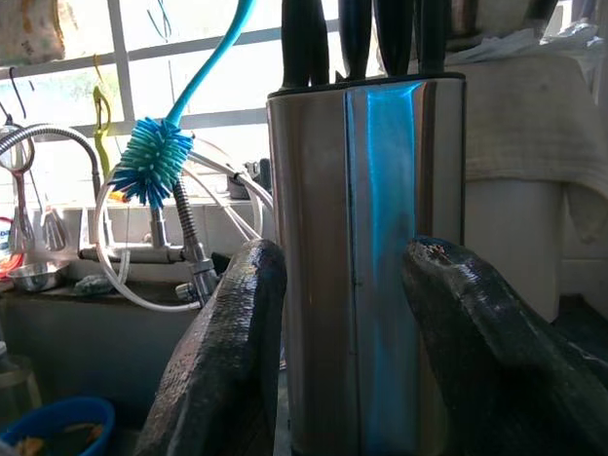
how much further back is the spot at (127, 79) compared to the steel knife block at (366, 260)
A rough figure will do.
0.37 m
how much further back is the spot at (412, 154) compared to the spot at (438, 379)
A rough figure will do.
0.12 m
how much further back is the spot at (110, 407) compared to the spot at (308, 323)
A rough figure will do.
0.35 m
how much further back is the spot at (98, 70) compared to the spot at (290, 349)
A rough figure will do.
0.34 m
Calculate the distance from the spot at (438, 379) to the steel knife block at (366, 260). A rough figure will do.
0.13 m
